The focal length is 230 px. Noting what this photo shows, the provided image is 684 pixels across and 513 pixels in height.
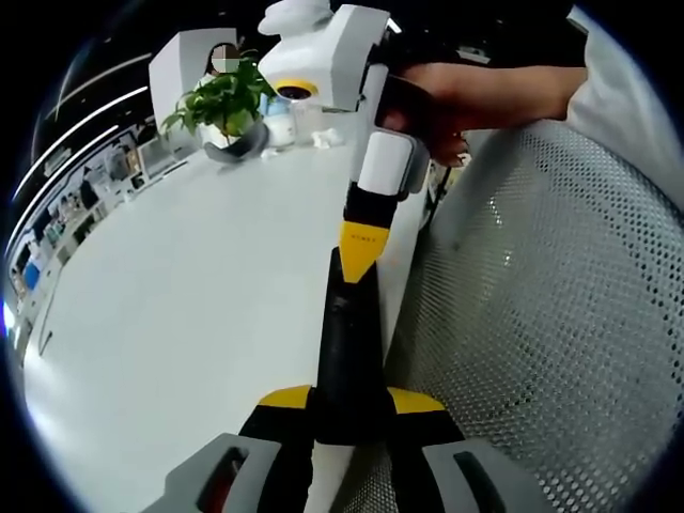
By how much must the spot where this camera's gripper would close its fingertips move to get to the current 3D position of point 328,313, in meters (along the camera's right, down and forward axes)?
(-0.014, -0.026, 0.019)

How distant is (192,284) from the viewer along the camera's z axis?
186mm

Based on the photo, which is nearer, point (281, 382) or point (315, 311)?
point (281, 382)

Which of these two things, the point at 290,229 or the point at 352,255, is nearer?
the point at 352,255

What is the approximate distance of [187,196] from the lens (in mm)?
361

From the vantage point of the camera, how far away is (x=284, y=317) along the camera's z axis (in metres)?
0.161

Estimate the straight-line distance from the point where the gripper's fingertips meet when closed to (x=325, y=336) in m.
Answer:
0.022

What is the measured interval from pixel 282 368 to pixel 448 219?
178 mm

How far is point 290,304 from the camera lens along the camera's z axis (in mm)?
170

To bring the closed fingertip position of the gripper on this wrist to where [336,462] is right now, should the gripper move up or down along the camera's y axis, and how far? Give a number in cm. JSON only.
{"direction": "down", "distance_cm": 5.2}

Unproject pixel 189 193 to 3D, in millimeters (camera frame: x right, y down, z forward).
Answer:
(-353, -175, 369)

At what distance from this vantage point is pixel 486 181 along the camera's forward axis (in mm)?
140

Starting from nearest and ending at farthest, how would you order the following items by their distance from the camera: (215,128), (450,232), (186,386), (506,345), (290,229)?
(506,345), (186,386), (450,232), (290,229), (215,128)

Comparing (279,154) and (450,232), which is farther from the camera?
(279,154)

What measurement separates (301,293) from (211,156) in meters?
0.494

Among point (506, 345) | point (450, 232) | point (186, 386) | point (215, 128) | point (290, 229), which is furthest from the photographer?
point (215, 128)

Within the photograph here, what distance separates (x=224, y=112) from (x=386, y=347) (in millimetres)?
644

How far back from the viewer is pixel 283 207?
0.900ft

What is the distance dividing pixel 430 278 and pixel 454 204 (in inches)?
2.75

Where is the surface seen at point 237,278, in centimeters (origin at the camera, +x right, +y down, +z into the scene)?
(-10.8, 0.3, 19.1)

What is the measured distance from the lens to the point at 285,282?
185 millimetres

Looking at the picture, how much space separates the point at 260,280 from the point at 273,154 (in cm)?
41.6

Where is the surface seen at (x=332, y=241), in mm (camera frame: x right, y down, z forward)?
(-21, -34, 221)

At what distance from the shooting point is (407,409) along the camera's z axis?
3.08 inches

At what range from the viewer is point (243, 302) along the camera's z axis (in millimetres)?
171

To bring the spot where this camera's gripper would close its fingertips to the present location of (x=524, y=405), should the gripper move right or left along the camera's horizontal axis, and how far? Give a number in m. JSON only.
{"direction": "right", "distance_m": 0.079}

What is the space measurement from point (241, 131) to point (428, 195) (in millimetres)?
530
